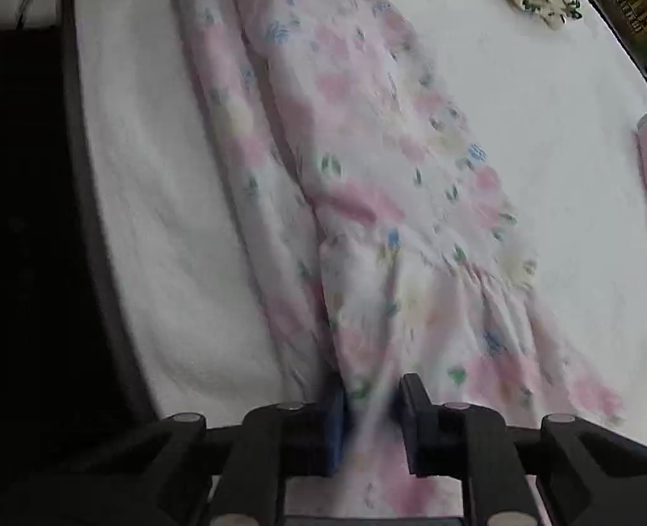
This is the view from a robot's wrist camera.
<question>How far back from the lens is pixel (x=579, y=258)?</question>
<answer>The camera is 29 cm from pixel (x=579, y=258).</answer>
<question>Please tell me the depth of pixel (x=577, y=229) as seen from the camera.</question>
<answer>Depth: 30 cm.</answer>
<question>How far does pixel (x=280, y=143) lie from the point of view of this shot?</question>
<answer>It's roughly 19 cm from the lens.</answer>
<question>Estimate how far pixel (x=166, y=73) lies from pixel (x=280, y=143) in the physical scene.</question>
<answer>My estimate is 6 cm.</answer>
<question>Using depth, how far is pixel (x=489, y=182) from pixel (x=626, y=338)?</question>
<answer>It's about 18 cm.</answer>
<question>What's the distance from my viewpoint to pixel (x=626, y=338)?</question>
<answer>About 30 cm.</answer>
